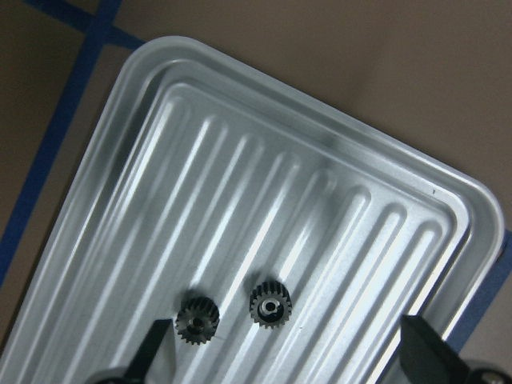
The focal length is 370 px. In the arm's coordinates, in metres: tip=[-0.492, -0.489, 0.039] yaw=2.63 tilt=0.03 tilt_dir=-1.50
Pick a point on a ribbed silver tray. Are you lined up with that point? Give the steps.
Ribbed silver tray: at (336, 143)
Where the gripper would land: (281, 298)
Error right in the picture ≈ 0.028 m
Error up in the picture ≈ 0.078 m
Picture right, in the arm's axes = (cos(yaw), sin(yaw)) = (cos(2.63), sin(2.63)) = (-0.872, 0.490)
Picture up, in the arm's axes = (-sin(yaw), cos(yaw)) = (-0.490, -0.872)
Move = error right × picture right + error up × picture up = 0.028 × (-0.872, 0.490) + 0.078 × (-0.490, -0.872) = (-0.063, -0.054) m
Goal = tip + move = (-0.492, -0.489) + (-0.063, -0.054) = (-0.555, -0.543) m
Length of the move = √((-0.063)² + (-0.054)²) = 0.083 m
Lined up (within 0.02 m)? 0.083 ≥ 0.02, so no
